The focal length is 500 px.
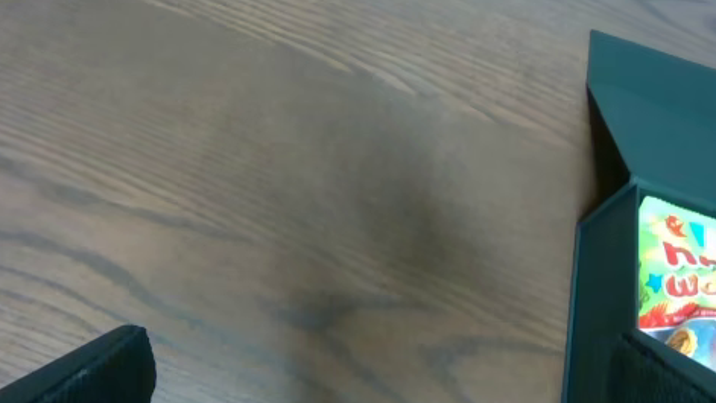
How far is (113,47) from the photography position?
42.6cm

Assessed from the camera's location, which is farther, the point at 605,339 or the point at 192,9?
the point at 192,9

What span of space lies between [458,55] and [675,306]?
28.4 cm

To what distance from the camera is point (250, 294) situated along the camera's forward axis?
35.0cm

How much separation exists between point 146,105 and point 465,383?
32.5 centimetres

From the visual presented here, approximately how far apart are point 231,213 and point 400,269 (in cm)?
13.2

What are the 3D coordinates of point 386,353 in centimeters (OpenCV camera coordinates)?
(2.0, 10.4, 34.2)

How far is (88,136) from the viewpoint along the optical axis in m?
0.388

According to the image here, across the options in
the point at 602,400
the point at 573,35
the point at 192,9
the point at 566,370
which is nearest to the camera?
the point at 602,400

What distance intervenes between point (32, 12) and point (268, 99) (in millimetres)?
223

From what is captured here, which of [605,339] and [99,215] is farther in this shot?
[99,215]

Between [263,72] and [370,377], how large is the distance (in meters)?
0.267

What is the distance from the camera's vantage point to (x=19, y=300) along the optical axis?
33.2 cm

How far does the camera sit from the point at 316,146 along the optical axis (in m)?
0.406

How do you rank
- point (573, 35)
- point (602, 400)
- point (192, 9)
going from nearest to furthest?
1. point (602, 400)
2. point (192, 9)
3. point (573, 35)

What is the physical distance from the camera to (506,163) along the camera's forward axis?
42.0cm

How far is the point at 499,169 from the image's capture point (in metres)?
0.416

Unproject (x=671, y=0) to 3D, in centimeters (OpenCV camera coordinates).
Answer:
(36.1, -23.1, 54.1)

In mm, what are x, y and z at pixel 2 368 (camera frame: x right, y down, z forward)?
(-219, 103, 315)

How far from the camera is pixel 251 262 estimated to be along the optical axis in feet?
1.180

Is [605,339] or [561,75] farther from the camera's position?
[561,75]

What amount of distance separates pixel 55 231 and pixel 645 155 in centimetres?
44.1

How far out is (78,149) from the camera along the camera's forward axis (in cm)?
38.2
